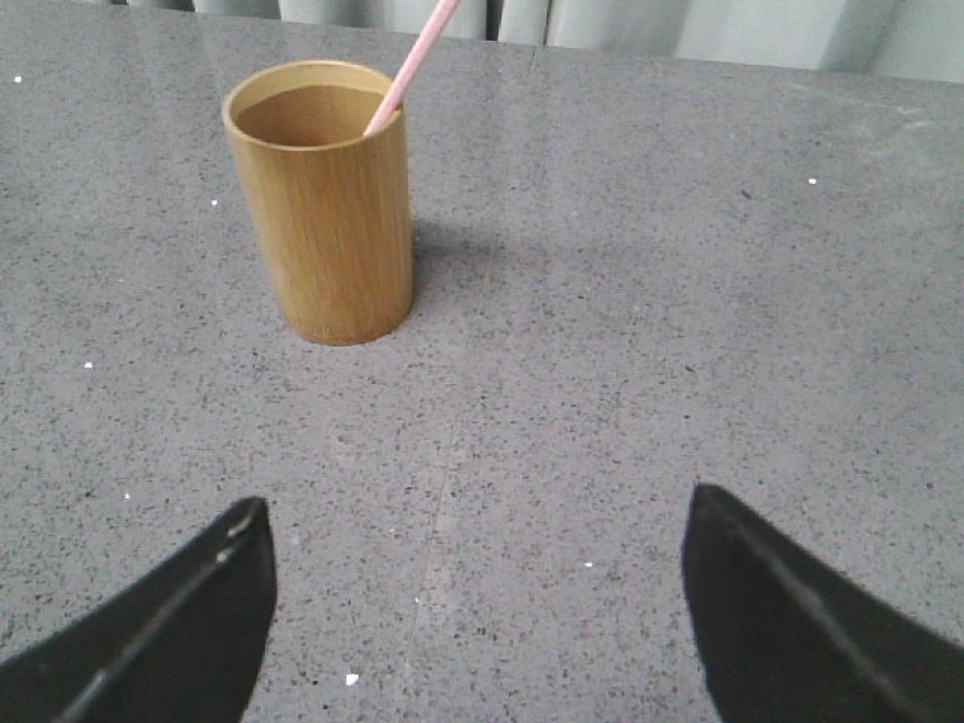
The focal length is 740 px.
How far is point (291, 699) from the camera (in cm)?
29.4
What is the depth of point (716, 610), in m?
0.10
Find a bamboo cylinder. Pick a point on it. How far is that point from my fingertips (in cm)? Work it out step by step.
Where the fingertips would meet: pixel (495, 547), depth ≈ 11.7 cm
Bamboo cylinder: pixel (326, 189), depth ≈ 33.4 cm
Forward = object depth − fingertip depth = 33.4 − 11.7 = 21.7 cm
Right of the fingertips ≈ -7.1 cm
Down from the fingertips ≈ -10.1 cm
Total distance = √(forward² + right² + down²) = √(21.7² + (-7.1)² + (-10.1)²) = 25.0 cm
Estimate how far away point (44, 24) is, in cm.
65.4
